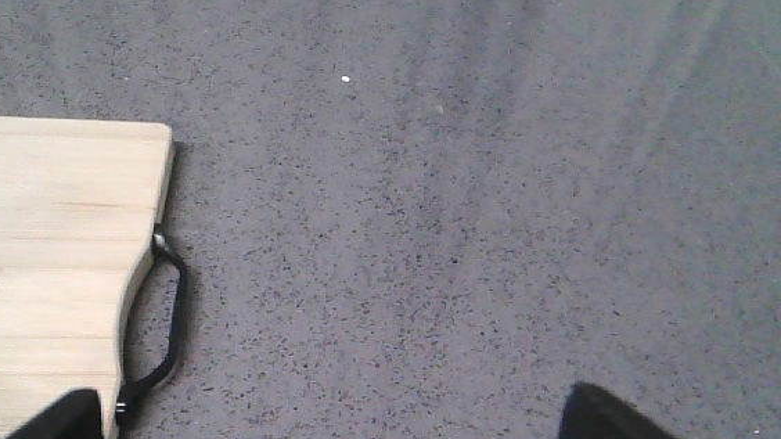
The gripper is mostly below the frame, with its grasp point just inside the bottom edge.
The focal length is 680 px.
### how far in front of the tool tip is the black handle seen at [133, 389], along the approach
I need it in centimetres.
That'd be 15.9 cm.

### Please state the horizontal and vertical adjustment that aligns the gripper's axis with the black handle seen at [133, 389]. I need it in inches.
You'd move 3.5 in left and 3.6 in down.

